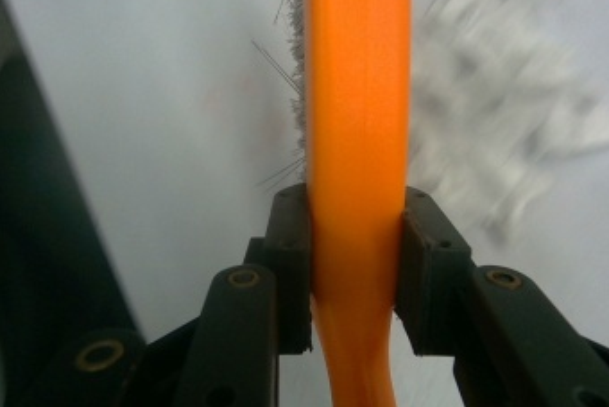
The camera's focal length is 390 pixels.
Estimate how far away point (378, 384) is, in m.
0.10
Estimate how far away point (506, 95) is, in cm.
20.9
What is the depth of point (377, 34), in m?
0.08
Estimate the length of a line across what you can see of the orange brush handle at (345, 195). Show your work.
Physical size ≈ 2.2 cm
Opposite edges: (308, 195), (403, 195)
Size in pixels = 403 - 308 = 95 px
